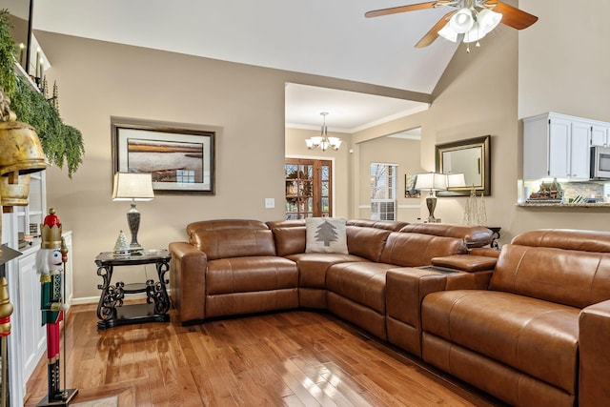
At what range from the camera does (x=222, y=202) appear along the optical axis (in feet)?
14.6

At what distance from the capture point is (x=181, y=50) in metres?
4.20

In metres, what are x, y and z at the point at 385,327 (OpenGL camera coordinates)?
(0.60, -0.93, -2.72)

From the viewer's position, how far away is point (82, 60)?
381 centimetres

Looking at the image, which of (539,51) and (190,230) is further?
(539,51)

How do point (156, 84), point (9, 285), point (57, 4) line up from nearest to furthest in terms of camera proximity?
point (9, 285) → point (57, 4) → point (156, 84)

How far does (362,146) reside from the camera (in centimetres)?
818

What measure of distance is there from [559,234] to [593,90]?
4.07 m

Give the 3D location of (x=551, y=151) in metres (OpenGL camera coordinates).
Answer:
(3.03, 0.64, -4.47)

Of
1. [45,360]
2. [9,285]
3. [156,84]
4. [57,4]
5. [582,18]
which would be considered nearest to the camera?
[9,285]

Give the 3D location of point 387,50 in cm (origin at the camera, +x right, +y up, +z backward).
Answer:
(111, 207, -490)

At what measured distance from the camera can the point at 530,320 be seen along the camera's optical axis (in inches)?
71.5

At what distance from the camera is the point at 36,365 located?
7.77ft

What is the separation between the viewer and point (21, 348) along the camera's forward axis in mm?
1876

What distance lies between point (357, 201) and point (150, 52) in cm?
523

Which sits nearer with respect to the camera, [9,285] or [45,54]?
[9,285]

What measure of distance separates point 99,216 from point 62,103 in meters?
1.22

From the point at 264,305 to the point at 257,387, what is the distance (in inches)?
52.9

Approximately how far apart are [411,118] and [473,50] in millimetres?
1512

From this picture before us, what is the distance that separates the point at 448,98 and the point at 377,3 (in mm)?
2070

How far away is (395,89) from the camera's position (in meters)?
5.63

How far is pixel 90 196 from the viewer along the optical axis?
3.85 m
